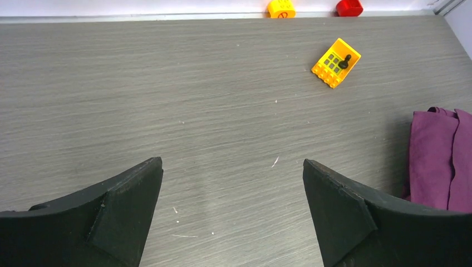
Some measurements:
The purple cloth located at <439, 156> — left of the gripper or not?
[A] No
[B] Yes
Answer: [A] No
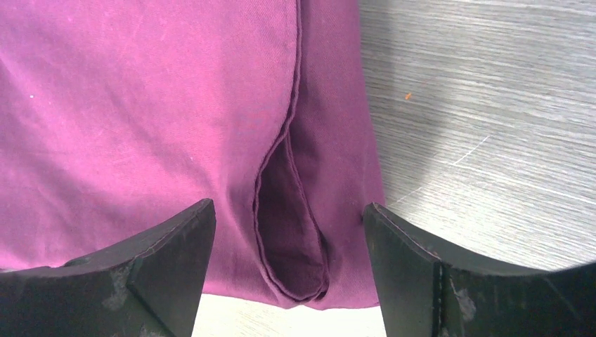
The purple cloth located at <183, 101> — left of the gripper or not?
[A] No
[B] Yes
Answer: [B] Yes
